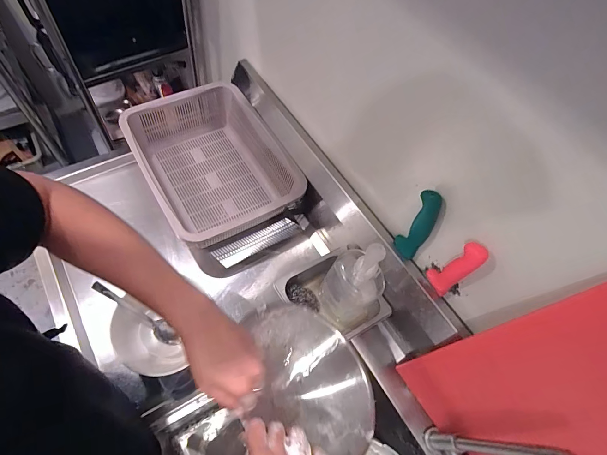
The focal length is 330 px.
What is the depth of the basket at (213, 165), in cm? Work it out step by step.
Endpoints: (181, 92), (250, 227)
True span ≈ 34.6 cm
Apparent span = √((250 − 181)² + (227 − 92)²) = 152 px
Distance from the camera = focal length × true span ÷ apparent span = 330 × 34.6 ÷ 152 = 75.1 cm
